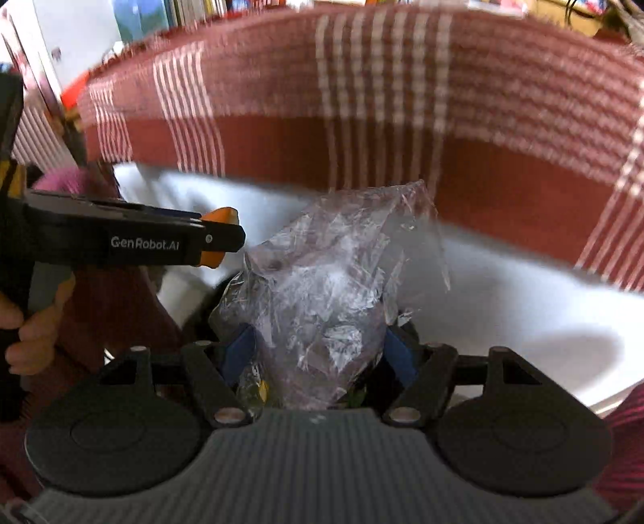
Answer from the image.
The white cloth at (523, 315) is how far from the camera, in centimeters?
29.4 cm
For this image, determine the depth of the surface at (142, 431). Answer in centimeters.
4.5 cm
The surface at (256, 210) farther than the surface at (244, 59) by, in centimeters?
23.6 cm
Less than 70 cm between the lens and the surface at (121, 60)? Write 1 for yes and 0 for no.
1
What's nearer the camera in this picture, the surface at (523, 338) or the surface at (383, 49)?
the surface at (383, 49)
